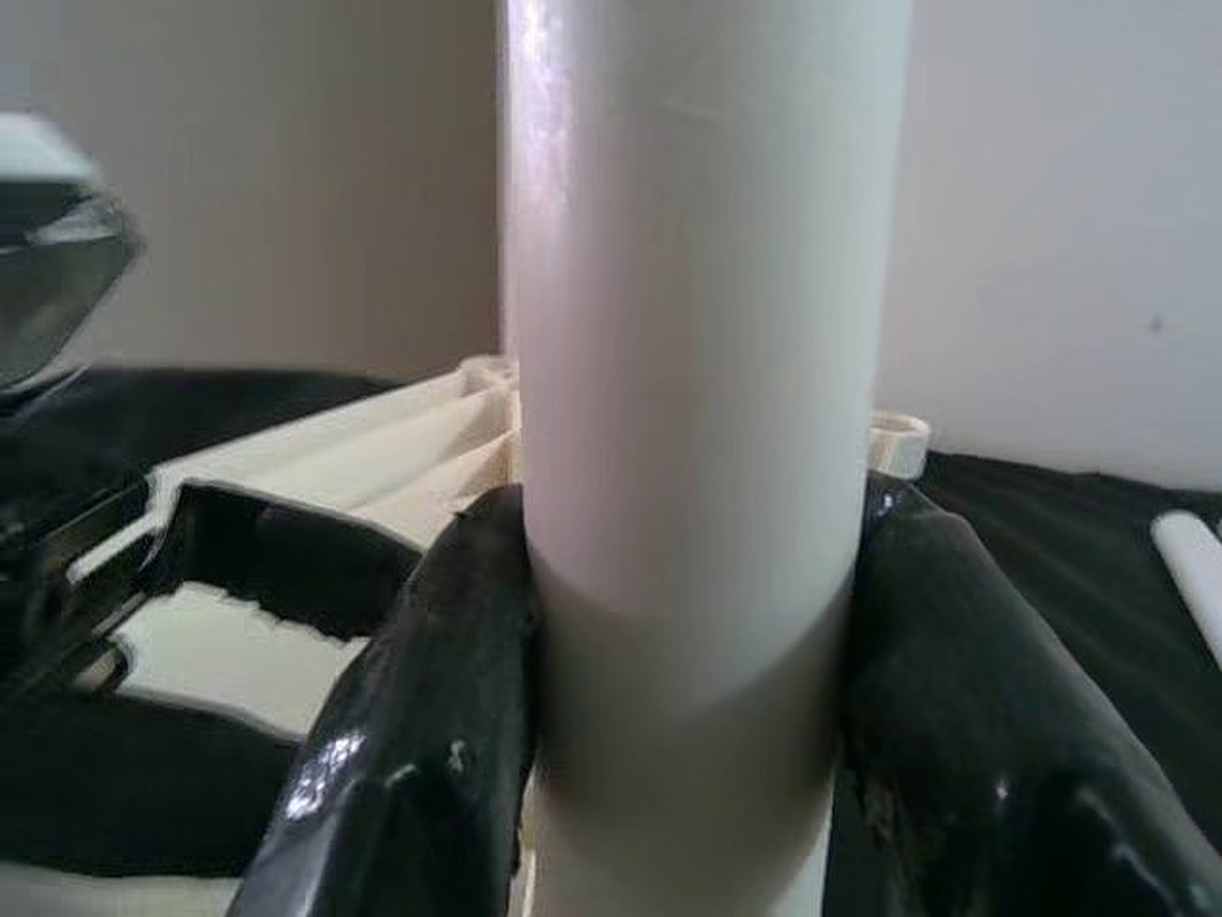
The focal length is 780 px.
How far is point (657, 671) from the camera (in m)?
0.067
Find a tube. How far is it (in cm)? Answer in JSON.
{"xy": [701, 144], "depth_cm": 5.8}
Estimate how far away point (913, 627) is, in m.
0.064
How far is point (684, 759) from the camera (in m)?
0.070
